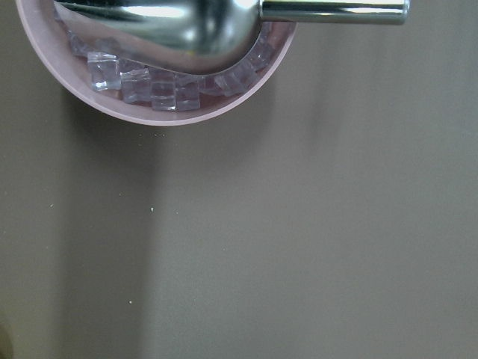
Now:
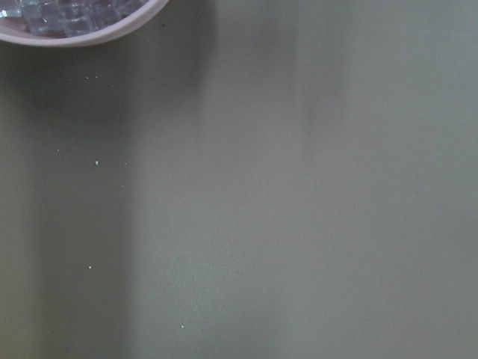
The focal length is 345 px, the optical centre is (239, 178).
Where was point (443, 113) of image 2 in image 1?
[460, 200]
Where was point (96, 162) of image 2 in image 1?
[152, 208]
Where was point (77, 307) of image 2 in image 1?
[113, 336]
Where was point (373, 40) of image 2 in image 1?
[406, 131]
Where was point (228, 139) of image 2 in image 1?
[270, 201]
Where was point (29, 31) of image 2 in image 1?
[122, 98]
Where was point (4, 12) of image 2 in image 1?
[104, 83]
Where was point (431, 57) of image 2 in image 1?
[454, 151]
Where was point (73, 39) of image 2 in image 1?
[171, 122]
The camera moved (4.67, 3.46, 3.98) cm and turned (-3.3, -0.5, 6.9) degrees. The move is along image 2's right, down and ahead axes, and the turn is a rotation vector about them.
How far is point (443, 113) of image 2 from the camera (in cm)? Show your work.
Match in image 1: (460, 200)
Lens distortion: small
With the camera's turn undone = (460, 200) rotated by (3.3, 0.5, -6.9) degrees = (464, 153)
Disparity in y = 153 - 113 = 40 px
Pixels from centre = 153 - 178 = -25 px
Depth = (focal length · move down - pixels from centre · move ahead) / disparity = (345 · 3.46 - (-25) · 3.98) / 40 = (1193.7 - (-99.5)) / 40 = 1293.2 / 40 = 32.3 cm
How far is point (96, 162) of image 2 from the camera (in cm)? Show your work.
Match in image 1: (152, 208)
Lens distortion: small
With the camera's turn undone = (152, 208) rotated by (3.3, 0.5, -6.9) degrees = (159, 198)
Disparity in x = 159 - 96 = 63 px
Pixels from centre = 159 - 239 = -80 px
Depth = (focal length · move right - pixels from centre · move ahead) / disparity = (345 · 4.67 - (-80) · 3.98) / 63 = (1611.15 - (-318.4)) / 63 = 1929.55 / 63 = 30.6 cm
